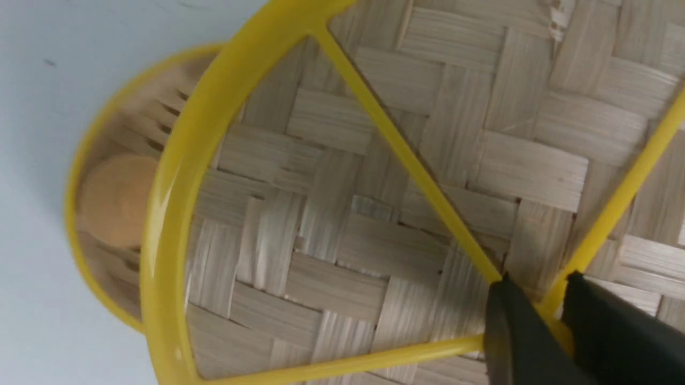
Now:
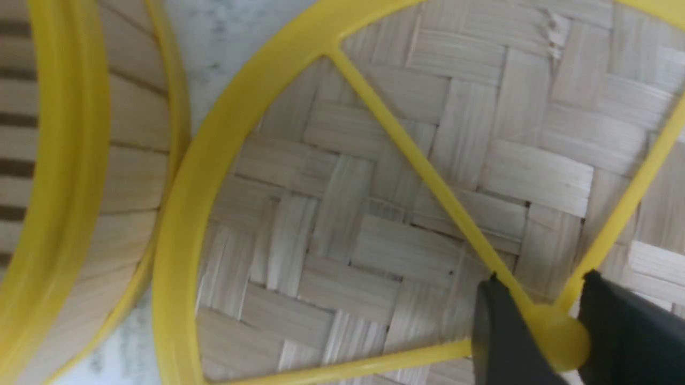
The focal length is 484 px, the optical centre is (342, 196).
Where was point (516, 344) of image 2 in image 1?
on the gripper
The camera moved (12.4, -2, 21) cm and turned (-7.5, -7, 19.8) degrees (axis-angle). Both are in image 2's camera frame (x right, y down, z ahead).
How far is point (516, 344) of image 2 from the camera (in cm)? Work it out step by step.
Same point in image 1: it moves with the camera, so can't triangulate
Depth by eye ~ 9.1 cm
